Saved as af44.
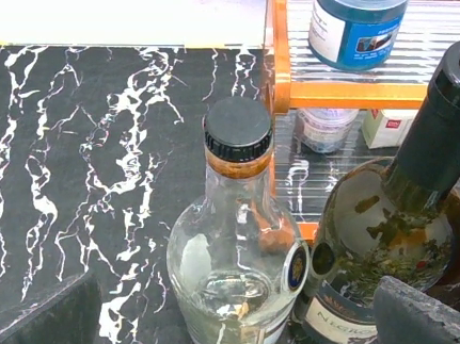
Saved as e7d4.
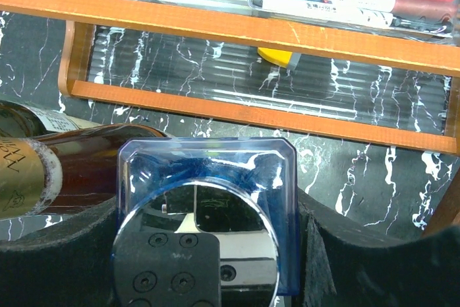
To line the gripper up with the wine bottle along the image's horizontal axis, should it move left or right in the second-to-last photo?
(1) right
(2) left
(1)
